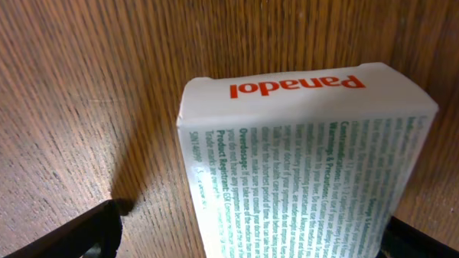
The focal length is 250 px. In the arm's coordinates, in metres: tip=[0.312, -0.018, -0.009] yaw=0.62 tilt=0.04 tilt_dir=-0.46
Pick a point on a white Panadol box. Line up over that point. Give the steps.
White Panadol box: at (301, 140)
Going straight down, the gripper lands at: (233, 212)
Offset right in the picture ≈ 0.016 m
Offset up in the picture ≈ 0.044 m
Picture right, in the arm's axes = (cos(yaw), sin(yaw)) = (cos(0.62), sin(0.62)) = (0.814, 0.581)
Picture up, in the arm's axes = (-sin(yaw), cos(yaw)) = (-0.581, 0.814)
Move = offset right * picture right + offset up * picture up = 0.016 * (0.814, 0.581) + 0.044 * (-0.581, 0.814) = (-0.013, 0.045) m
Target = tip + move = (0.312, -0.018) + (-0.013, 0.045) = (0.299, 0.027) m
Length of the move = sqrt((-0.013)^2 + 0.045^2) = 0.047 m
Lined up before moving (within 0.02 m)? 0.047 >= 0.02, so no
